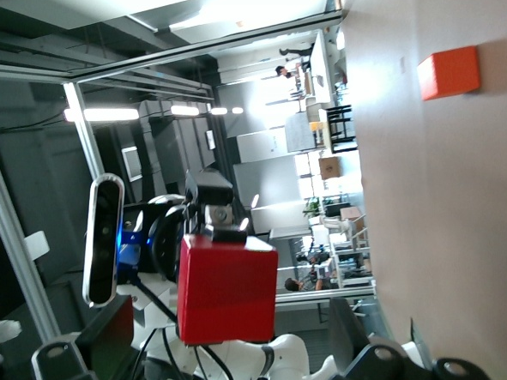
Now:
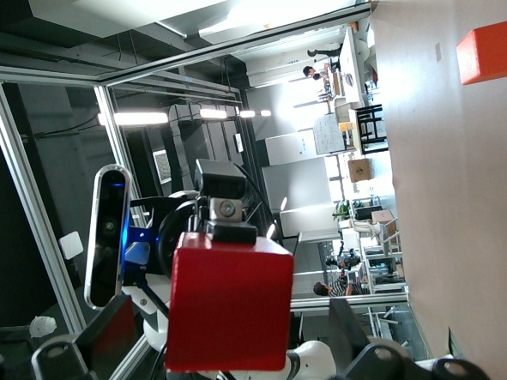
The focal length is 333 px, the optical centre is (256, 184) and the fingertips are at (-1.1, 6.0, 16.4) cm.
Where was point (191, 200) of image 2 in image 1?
[178, 205]
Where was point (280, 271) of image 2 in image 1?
[268, 266]
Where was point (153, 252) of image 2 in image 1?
[144, 253]
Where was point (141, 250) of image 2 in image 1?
[132, 251]
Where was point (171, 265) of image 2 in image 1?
[167, 263]
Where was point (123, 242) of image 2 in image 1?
[118, 245]
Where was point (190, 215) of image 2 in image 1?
[183, 219]
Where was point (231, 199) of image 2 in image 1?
[222, 206]
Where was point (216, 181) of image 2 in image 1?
[209, 191]
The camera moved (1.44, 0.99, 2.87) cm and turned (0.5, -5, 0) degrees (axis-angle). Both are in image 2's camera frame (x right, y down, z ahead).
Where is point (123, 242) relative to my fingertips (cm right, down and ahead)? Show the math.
Same point in image 1: (118, 245)
Lens distortion: small
Without the rotation = (118, 245) rotated by (-0.5, 5, 0) degrees = (151, 246)
Parallax in x = 151 - 123 = 28 px
Pixels from centre = 151 - 256 = -105 px
Depth = (focal length · move right - pixels from centre · move ahead) / parallax = (333 · 1.44 - (-105) · 2.87) / 28 = (479.52 - (-301.35)) / 28 = 780.87 / 28 = 27.9 cm
Right of the camera = (x - centre x) · depth / focal length = (123 - 256) · 27.9 / 333 = -11.1 cm
Down from the camera = (y - centre y) · depth / focal length = (242 - 184) · 27.9 / 333 = 4.9 cm
Offset = (right, down, depth) - fingertips = (-11.1, 4.9, 27.9) - (-1.1, 6.0, 16.4) = (-10.0, -1.1, 11.5) cm
Between the fingers? no
